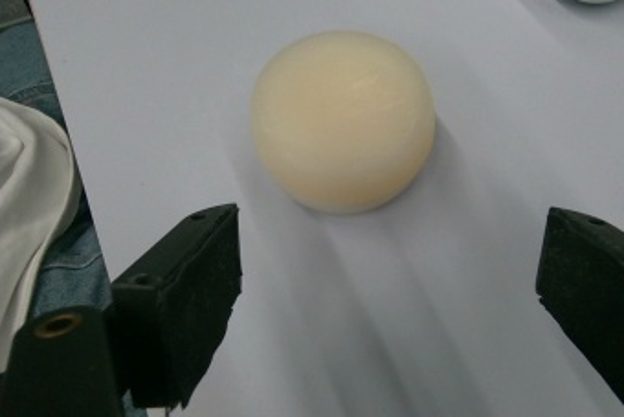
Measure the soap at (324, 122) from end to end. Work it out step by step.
Physical size ~ 6.2 cm
Endpoints: (250, 122), (434, 122)
Apparent size = 434 - 250 = 184 px
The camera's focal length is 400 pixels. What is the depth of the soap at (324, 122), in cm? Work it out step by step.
Distance = focal length * physical size / apparent size = 400 * 6.2 / 184 = 13.5 cm
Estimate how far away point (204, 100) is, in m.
0.18
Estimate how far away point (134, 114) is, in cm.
17.6
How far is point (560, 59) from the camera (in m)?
0.18
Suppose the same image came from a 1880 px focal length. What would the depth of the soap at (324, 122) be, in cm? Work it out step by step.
Distance = focal length * physical size / apparent size = 1880 * 6.2 / 184 = 63.3 cm
